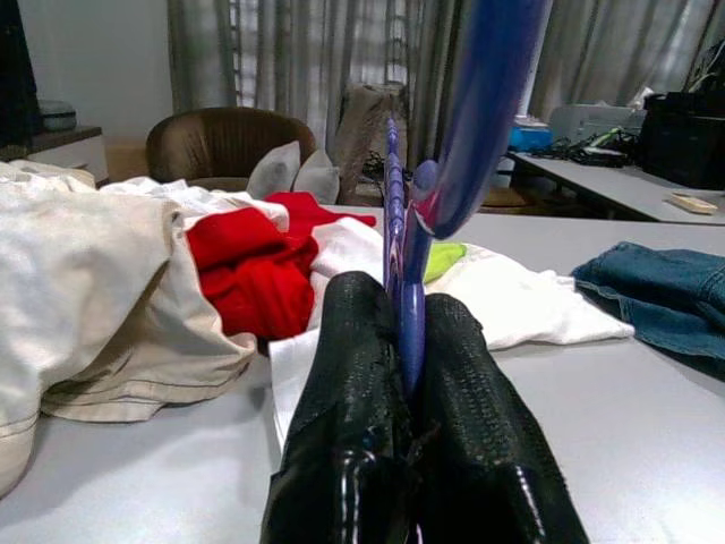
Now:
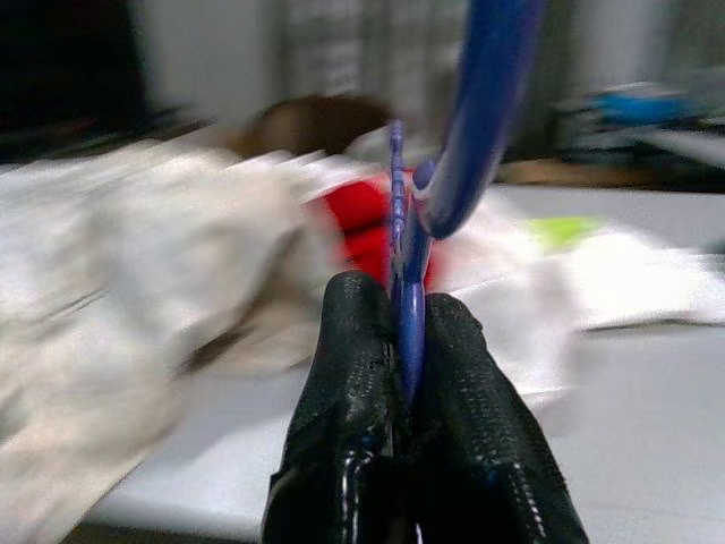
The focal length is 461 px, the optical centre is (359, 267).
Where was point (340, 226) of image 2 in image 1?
[220, 256]
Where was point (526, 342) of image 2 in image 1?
hidden
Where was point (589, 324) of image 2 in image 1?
hidden
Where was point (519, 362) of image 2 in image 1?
hidden
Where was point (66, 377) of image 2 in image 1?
out of view
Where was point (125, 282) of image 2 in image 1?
out of view
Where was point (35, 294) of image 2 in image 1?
out of view
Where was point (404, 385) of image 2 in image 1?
on the gripper
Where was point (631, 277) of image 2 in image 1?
[506, 299]
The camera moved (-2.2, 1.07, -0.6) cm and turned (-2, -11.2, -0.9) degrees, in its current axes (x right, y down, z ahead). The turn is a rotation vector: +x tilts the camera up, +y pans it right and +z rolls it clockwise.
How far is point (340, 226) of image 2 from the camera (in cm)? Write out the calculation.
Same point in image 1: (220, 256)
Lens distortion: small
Without the rotation = (220, 256) rotated by (2, 11.2, 0.9) degrees = (314, 239)
Shift in x = 314 - 340 = -26 px
Pixels from centre = 314 - 359 = -45 px
Depth = (focal length × move right - pixels from centre × move ahead) / shift = (461 × (-2.2) - (-45) × (-0.6)) / (-26) = (-1014.2 - 27) / (-26) = -1041.2 / (-26) = 40.0 cm
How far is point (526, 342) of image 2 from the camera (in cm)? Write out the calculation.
Same point in image 1: hidden, so can't triangulate
Depth by eye ≈ 31.7 cm
